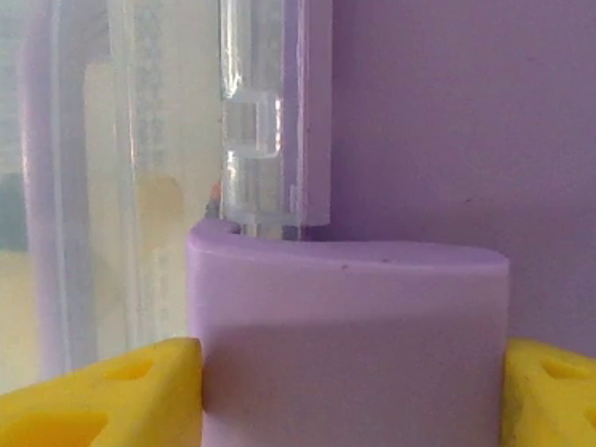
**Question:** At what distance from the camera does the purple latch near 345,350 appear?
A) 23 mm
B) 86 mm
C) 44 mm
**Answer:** B)

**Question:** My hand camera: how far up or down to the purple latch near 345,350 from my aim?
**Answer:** up by 8 mm

